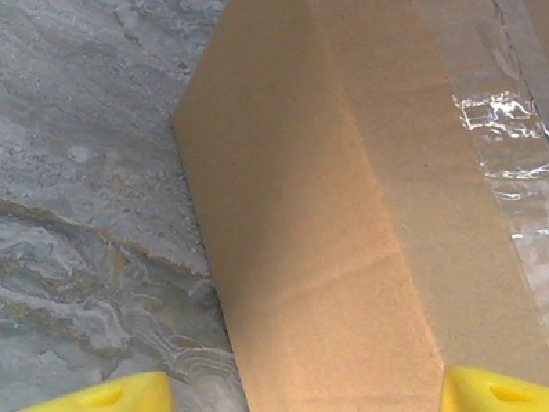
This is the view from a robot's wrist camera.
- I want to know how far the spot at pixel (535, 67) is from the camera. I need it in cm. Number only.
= 18.8
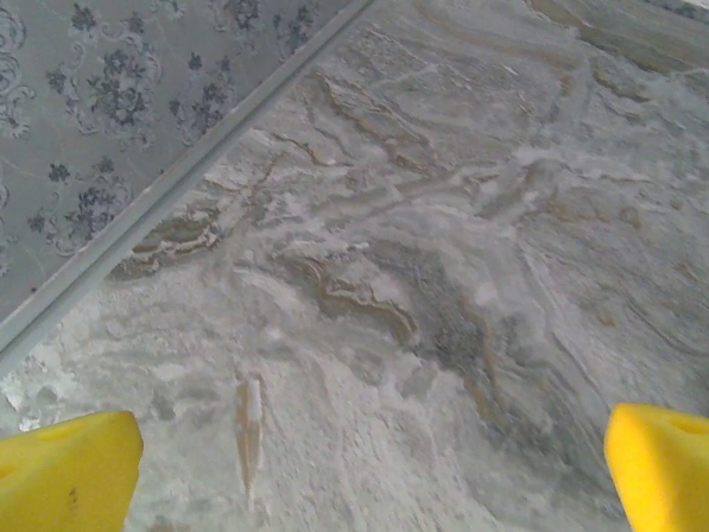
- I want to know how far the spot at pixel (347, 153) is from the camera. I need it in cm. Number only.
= 29.7
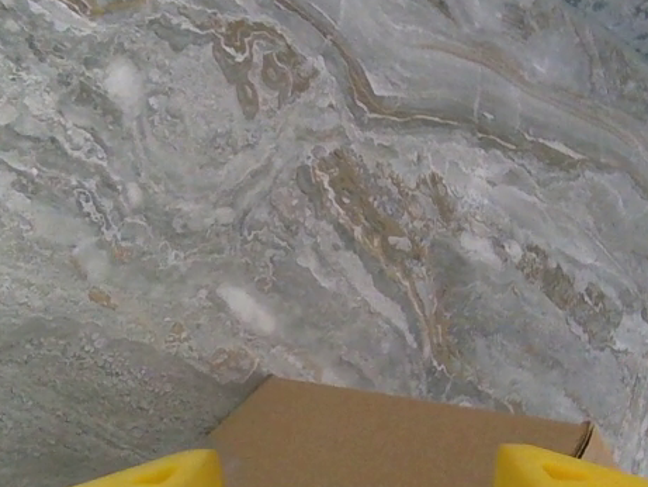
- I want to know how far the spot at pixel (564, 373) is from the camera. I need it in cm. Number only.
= 36.8
